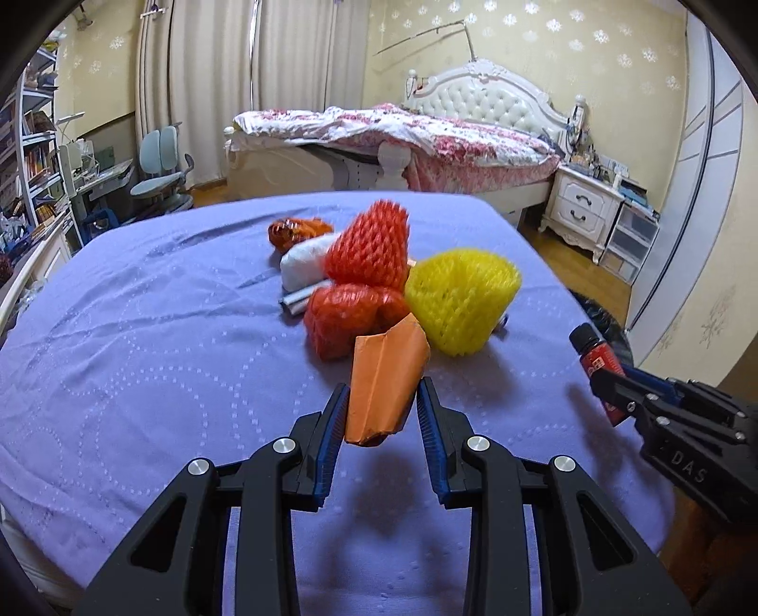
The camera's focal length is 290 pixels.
For the orange plastic bag at (340, 313) to get to the white tufted headboard at (480, 90), it must be dragged across the image to the right.
The white tufted headboard at (480, 90) is the target; the vertical direction the orange wrapper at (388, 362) needs to travel in the image is up.
In this shot, the vertical image direction of the white tufted headboard at (480, 90) with respect to the orange plastic bag at (340, 313) is up.
In distance from the camera, the orange plastic bag at (340, 313) compared with the white tufted headboard at (480, 90) is closer.
